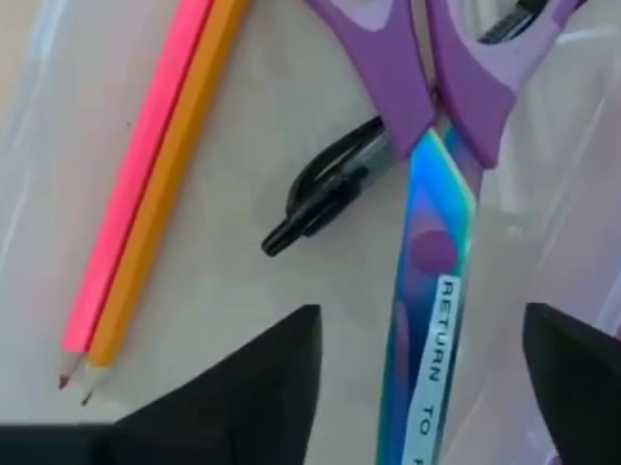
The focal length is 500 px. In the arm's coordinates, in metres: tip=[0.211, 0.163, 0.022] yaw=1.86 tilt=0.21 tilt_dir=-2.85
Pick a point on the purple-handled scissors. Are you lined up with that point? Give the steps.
Purple-handled scissors: at (421, 190)
Where the gripper would land: (420, 321)
Gap right in the image ≈ -0.001 m
Gap up in the image ≈ 0.028 m
Image right, in the arm's axes = (cos(yaw), sin(yaw)) = (cos(1.86), sin(1.86)) = (-0.285, 0.958)
Image up, in the arm's axes = (-sin(yaw), cos(yaw)) = (-0.958, -0.285)
Move = gap right · image right + gap up · image up = -0.001 · (-0.285, 0.958) + 0.028 · (-0.958, -0.285) = (-0.027, -0.009) m
Goal = tip + move = (0.211, 0.163) + (-0.027, -0.009) = (0.184, 0.154) m
Distance to move = √((-0.027)² + (-0.009)²) = 0.028 m
Lined up (within 0.02 m)? 0.028 ≥ 0.02, so no
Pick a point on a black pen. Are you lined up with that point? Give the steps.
Black pen: at (340, 187)
Where the gripper would land: (420, 321)
Gap right in the image ≈ -0.019 m
Gap up in the image ≈ 0.028 m
Image right, in the arm's axes = (cos(yaw), sin(yaw)) = (cos(1.86), sin(1.86)) = (-0.285, 0.958)
Image up, in the arm's axes = (-sin(yaw), cos(yaw)) = (-0.958, -0.285)
Move = gap right · image right + gap up · image up = -0.019 · (-0.285, 0.958) + 0.028 · (-0.958, -0.285) = (-0.021, -0.026) m
Goal = tip + move = (0.211, 0.163) + (-0.021, -0.026) = (0.190, 0.137) m
Distance to move = √((-0.021)² + (-0.026)²) = 0.033 m
Lined up (within 0.02 m)? 0.033 ≥ 0.02, so no
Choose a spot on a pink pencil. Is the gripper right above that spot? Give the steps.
Pink pencil: at (144, 159)
Where the gripper would land: (420, 321)
Gap right in the image ≈ -0.070 m
Gap up in the image ≈ 0.034 m
Image right, in the arm's axes = (cos(yaw), sin(yaw)) = (cos(1.86), sin(1.86)) = (-0.285, 0.958)
Image up, in the arm's axes = (-sin(yaw), cos(yaw)) = (-0.958, -0.285)
Move = gap right · image right + gap up · image up = -0.070 · (-0.285, 0.958) + 0.034 · (-0.958, -0.285) = (-0.013, -0.077) m
Goal = tip + move = (0.211, 0.163) + (-0.013, -0.077) = (0.198, 0.086) m
Distance to move = √((-0.013)² + (-0.077)²) = 0.078 m
Lined up (within 0.02 m)? 0.078 ≥ 0.02, so no
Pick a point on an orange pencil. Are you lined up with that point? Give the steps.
Orange pencil: at (173, 190)
Where the gripper would land: (420, 321)
Gap right in the image ≈ -0.064 m
Gap up in the image ≈ 0.026 m
Image right, in the arm's axes = (cos(yaw), sin(yaw)) = (cos(1.86), sin(1.86)) = (-0.285, 0.958)
Image up, in the arm's axes = (-sin(yaw), cos(yaw)) = (-0.958, -0.285)
Move = gap right · image right + gap up · image up = -0.064 · (-0.285, 0.958) + 0.026 · (-0.958, -0.285) = (-0.007, -0.069) m
Goal = tip + move = (0.211, 0.163) + (-0.007, -0.069) = (0.204, 0.094) m
Distance to move = √((-0.007)² + (-0.069)²) = 0.069 m
Lined up (within 0.02 m)? 0.069 ≥ 0.02, so no
